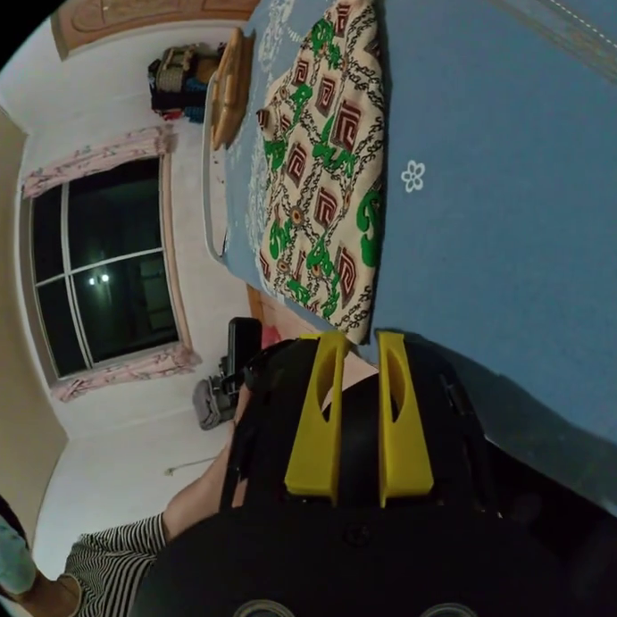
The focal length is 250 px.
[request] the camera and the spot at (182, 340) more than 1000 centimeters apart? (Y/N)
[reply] N
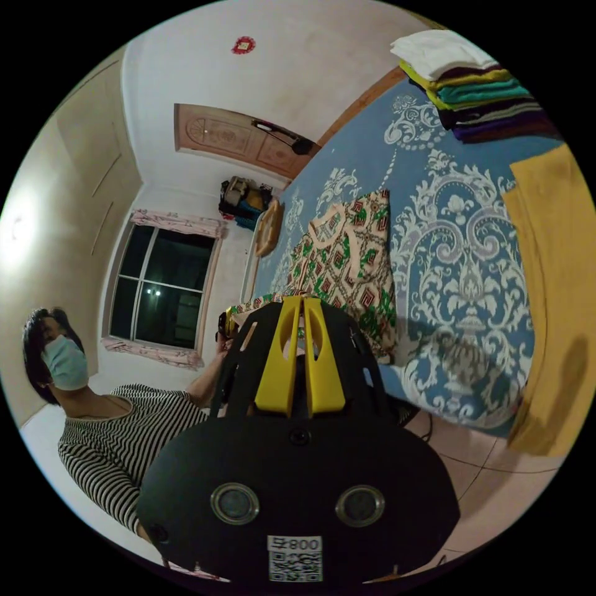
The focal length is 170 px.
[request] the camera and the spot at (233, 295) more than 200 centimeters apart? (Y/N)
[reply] Y
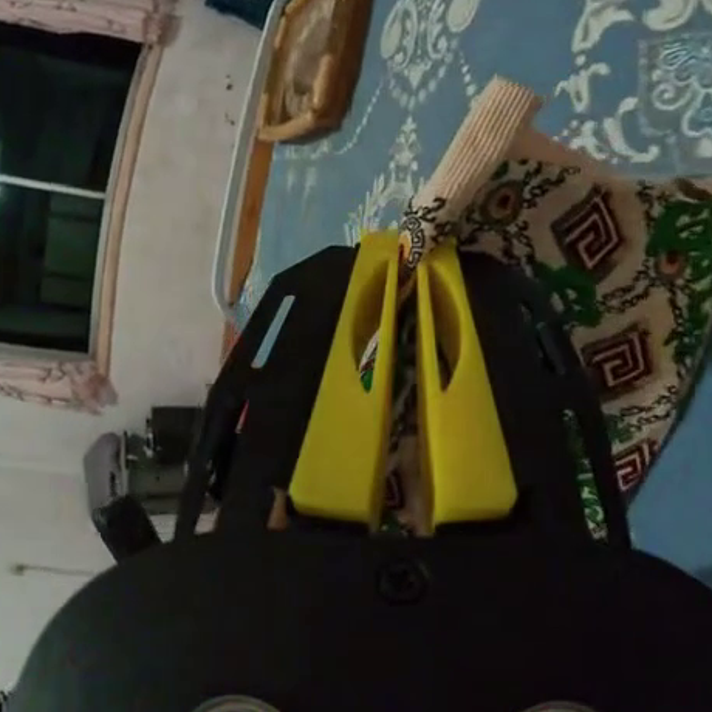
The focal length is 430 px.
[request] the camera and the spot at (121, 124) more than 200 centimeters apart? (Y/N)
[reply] Y
